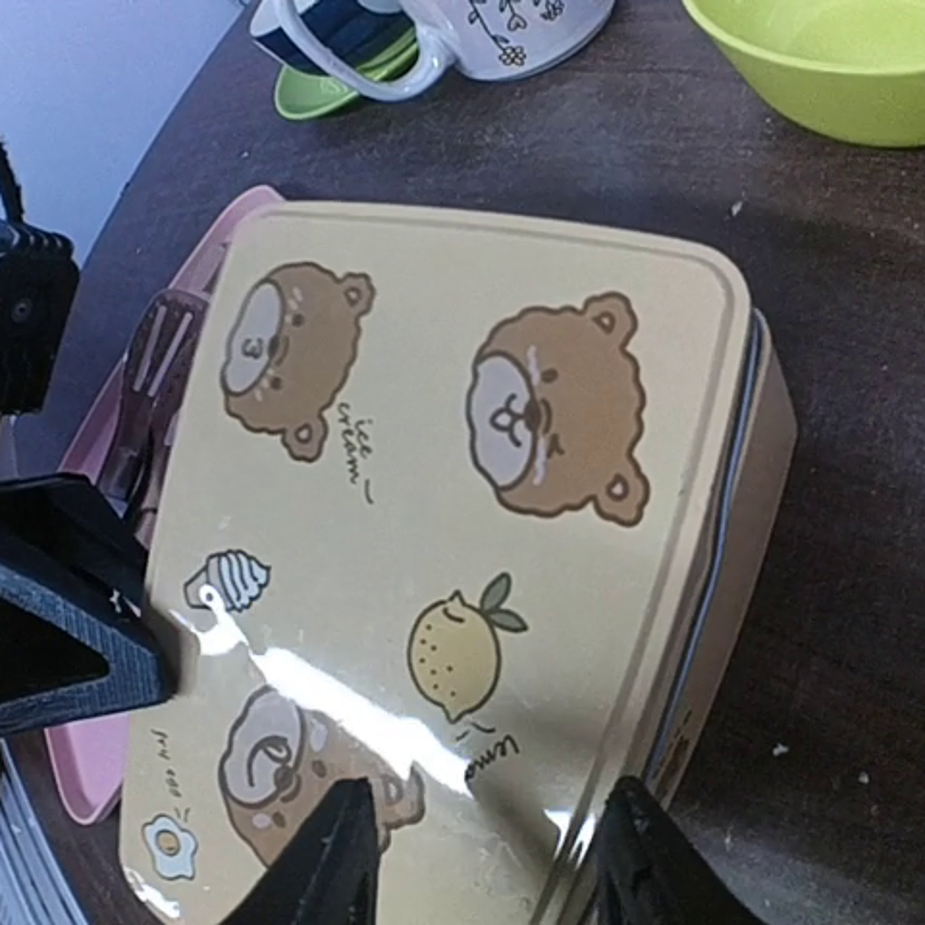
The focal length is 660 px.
If this photo were printed on thin paper and viewed from the front, which side would the small pale bowl at (870,72) be on, right or left?
=> right
When rendering a z-buffer whose values increase with distance from the camera, which has the larger value, the lid or the mug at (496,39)?
=> the mug
Suppose scene points in front of the lens get negative z values. Which object's z is the maximum of the two, the mug or the lid?
=> the lid
The small pale bowl at (870,72) sits toward which compass direction, west or east, if this photo was taken with the camera level and looking north?
=> east
Suppose a toy car drives from the green saucer at (303,95) straight to the photo's left side. Does it have to cross the middle of the photo?
=> no
